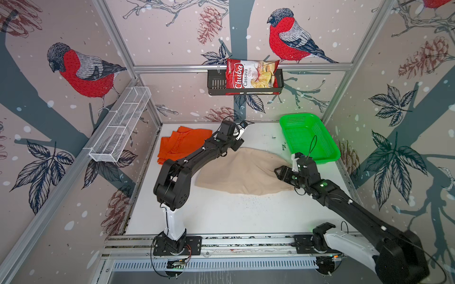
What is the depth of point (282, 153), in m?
1.066
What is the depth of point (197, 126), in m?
1.197
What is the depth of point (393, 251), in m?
0.390
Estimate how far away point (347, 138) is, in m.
1.043
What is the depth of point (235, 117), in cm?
124.6
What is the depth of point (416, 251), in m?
0.400
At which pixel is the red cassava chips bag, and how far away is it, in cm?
(241, 73), 88.9 cm
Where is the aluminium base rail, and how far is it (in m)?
(251, 246), 0.759 m
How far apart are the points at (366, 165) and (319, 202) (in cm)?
47.9
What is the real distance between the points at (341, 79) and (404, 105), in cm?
41.3
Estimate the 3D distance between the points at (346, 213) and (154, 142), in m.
1.119
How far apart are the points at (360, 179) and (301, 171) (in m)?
0.507
